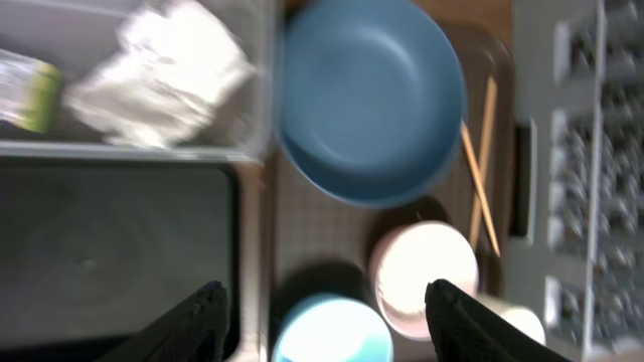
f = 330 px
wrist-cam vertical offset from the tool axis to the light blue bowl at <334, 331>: Down 23.3 centimeters
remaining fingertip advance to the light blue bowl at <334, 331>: 17.8 centimeters
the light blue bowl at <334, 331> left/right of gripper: Right
